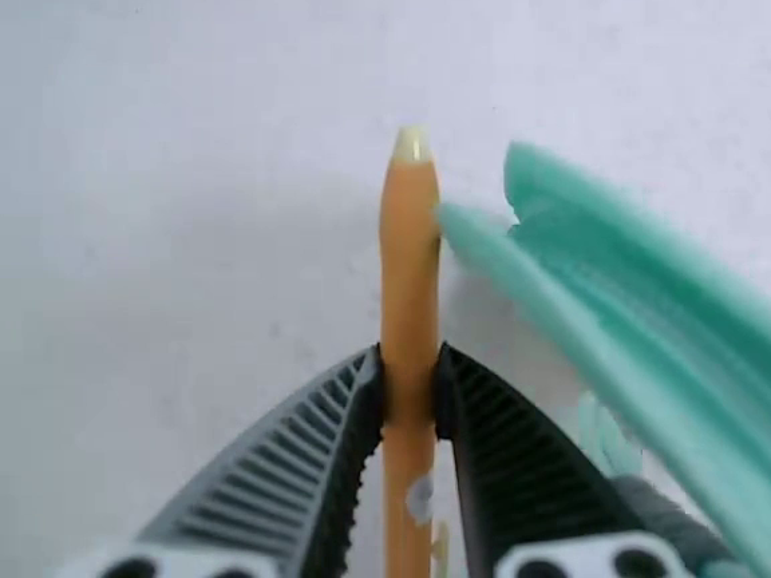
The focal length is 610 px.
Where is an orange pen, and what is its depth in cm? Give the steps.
Location: (408, 244)
Edges: (380, 352), (438, 352)
Span in pixels = 438 - 380 = 58 px
Real span: about 1.2 cm
Depth = focal length * real span / span in pixels = 610 * 1.2 / 58 = 12.6 cm
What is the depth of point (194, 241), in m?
0.259
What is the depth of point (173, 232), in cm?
25.9
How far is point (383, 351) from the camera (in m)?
0.127
